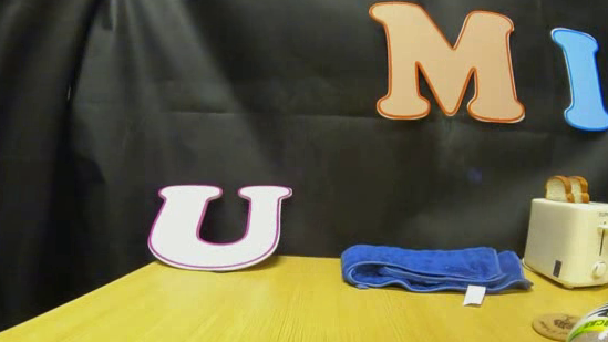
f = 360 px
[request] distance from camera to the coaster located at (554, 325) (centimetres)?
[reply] around 35.4 cm
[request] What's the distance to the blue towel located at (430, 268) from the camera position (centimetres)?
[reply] around 60.2 cm
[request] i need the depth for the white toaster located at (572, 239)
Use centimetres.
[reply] around 51.4 cm
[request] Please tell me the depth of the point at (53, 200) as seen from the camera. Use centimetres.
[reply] around 65.9 cm
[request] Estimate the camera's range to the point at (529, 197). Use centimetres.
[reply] around 77.0 cm
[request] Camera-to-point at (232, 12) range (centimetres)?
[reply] around 87.3 cm
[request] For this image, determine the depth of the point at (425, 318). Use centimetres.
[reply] around 42.9 cm
